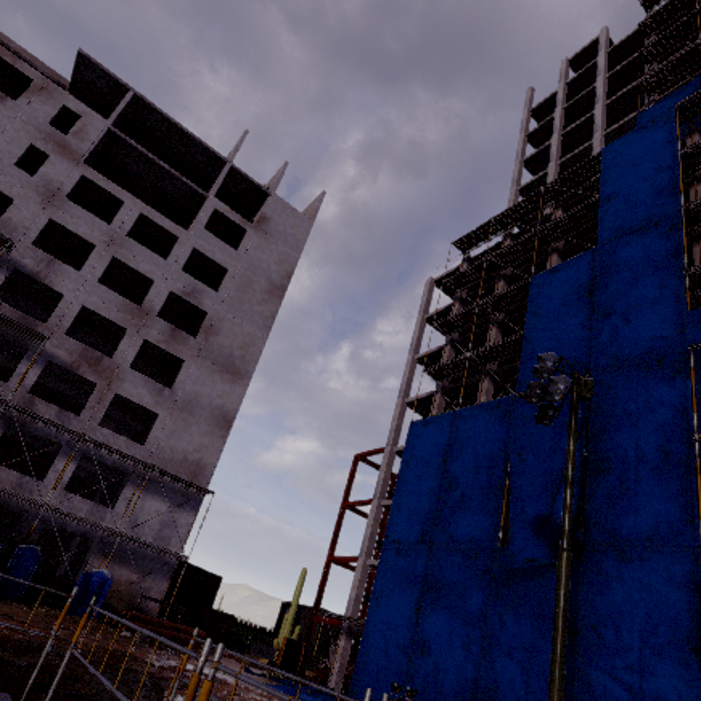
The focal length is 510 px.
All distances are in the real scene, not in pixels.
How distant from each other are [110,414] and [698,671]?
34.3 metres

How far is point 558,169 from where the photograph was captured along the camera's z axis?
46764 millimetres

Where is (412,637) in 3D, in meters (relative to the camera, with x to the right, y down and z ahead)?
(2.91, 13.73, 23.69)

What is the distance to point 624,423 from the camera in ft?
70.3

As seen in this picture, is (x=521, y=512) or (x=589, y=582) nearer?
(x=589, y=582)

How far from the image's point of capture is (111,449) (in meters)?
27.2

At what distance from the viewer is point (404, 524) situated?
28.3m

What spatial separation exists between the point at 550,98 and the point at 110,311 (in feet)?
156

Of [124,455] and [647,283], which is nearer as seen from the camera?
[647,283]

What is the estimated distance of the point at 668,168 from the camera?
1079 inches

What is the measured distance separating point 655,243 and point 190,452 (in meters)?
27.6

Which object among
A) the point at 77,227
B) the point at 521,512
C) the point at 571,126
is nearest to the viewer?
the point at 521,512

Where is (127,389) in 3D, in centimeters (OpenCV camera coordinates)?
(-1355, 249, 3042)

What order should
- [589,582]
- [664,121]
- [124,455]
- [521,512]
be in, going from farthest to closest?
[664,121] → [124,455] → [521,512] → [589,582]

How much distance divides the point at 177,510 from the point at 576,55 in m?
56.5

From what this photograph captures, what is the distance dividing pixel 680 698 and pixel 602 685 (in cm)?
237

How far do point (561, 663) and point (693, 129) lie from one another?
2963 centimetres

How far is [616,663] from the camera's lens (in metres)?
16.8

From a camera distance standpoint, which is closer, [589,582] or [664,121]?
[589,582]

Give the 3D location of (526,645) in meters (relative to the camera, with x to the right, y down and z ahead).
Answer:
(6.75, 11.43, 19.38)

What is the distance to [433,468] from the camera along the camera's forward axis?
28.9m

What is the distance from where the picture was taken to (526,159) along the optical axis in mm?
51702

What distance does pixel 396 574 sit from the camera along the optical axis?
26.7 meters
